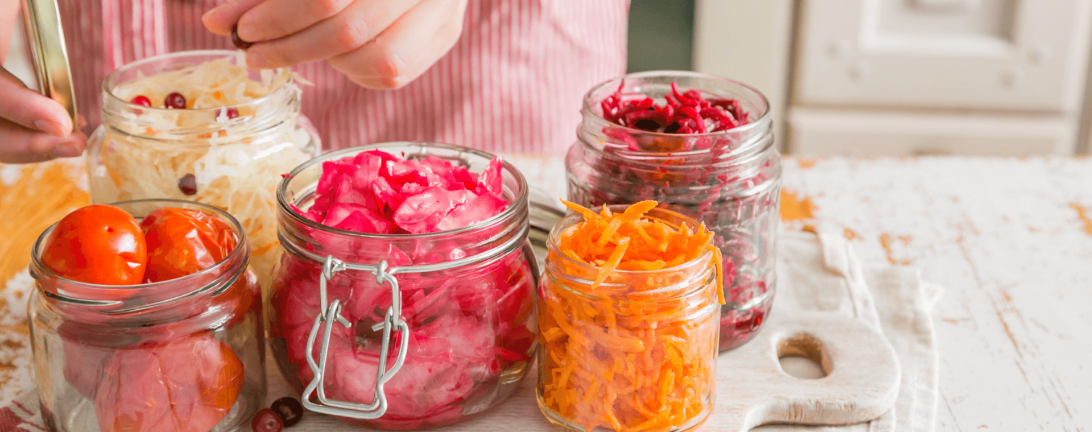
How long is the jar rim seen at (x=388, y=237) from one end to the other (cm)? No need to be exact. Answer in JSON. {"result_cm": 11}
Tell me how far into the scene the jar rim seen at (x=388, y=237) sits, measured from the camera. I need it in cm. No need to be exact. Answer in JSON. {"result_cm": 50}
Can the hand, opened 20 cm, get around the jar with sauerkraut seen at (x=201, y=137)? Answer in JSON. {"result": true}
